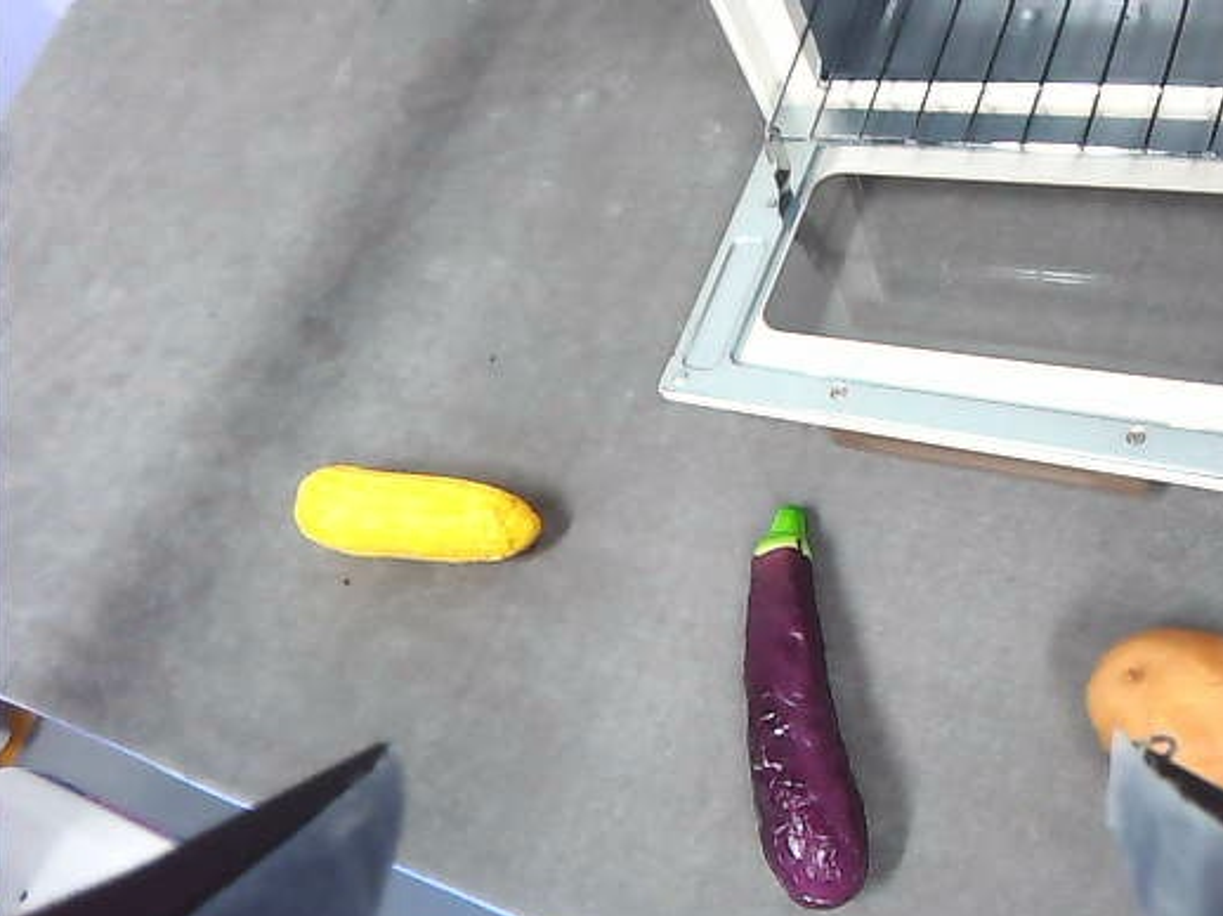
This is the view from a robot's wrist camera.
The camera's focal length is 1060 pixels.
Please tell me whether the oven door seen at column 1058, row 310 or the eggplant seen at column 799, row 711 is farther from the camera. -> oven door
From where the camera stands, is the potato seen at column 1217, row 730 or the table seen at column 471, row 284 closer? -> potato
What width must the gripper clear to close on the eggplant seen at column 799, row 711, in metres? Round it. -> 0.04
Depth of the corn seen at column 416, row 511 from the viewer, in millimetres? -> 495
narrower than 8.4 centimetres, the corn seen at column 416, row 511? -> yes
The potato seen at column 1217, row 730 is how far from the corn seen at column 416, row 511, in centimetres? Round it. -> 35
